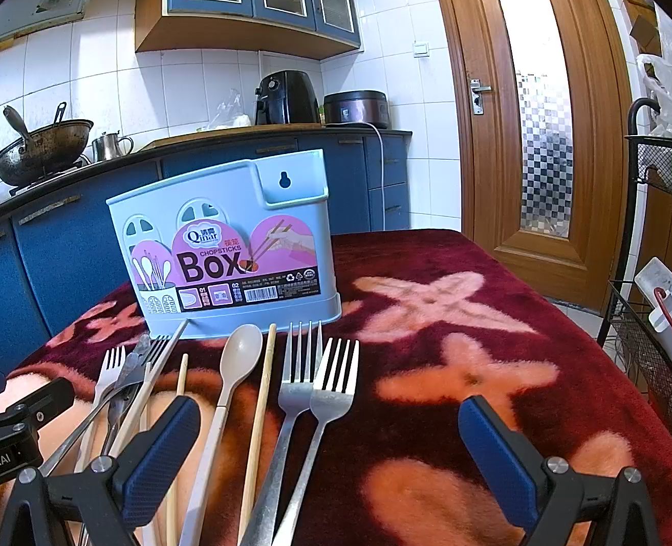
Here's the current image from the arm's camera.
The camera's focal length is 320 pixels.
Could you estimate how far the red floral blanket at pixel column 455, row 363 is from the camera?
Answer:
Approximately 179 millimeters.
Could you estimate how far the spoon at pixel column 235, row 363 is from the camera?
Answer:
Approximately 190 millimeters.
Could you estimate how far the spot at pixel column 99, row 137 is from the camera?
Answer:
Approximately 774 millimeters.
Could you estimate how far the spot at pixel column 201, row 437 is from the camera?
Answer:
Approximately 139 millimeters.
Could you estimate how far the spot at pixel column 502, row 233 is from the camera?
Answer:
Approximately 1376 millimeters.
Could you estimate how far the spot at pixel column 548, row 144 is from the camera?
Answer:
Approximately 1086 millimeters.
